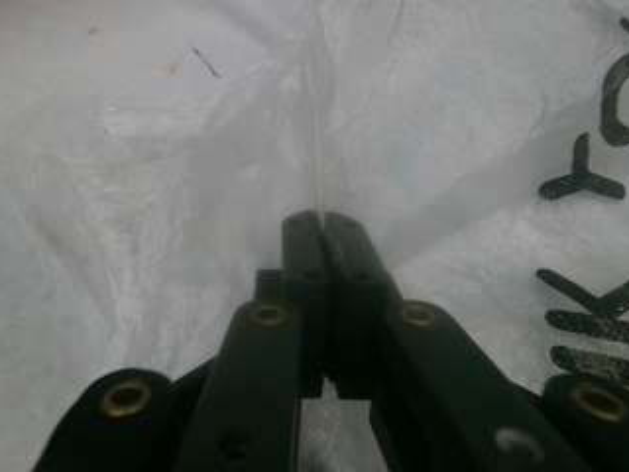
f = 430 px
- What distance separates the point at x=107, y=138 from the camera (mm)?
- It's roughly 139 mm from the lens.
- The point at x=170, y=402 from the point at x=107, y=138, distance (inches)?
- It's about 4 in.
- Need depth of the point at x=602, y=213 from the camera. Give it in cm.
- Looks like 11 cm.
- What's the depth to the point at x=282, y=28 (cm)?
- It's about 17 cm away.
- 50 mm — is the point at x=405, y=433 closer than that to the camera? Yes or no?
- no
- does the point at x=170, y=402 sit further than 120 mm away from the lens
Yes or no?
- no
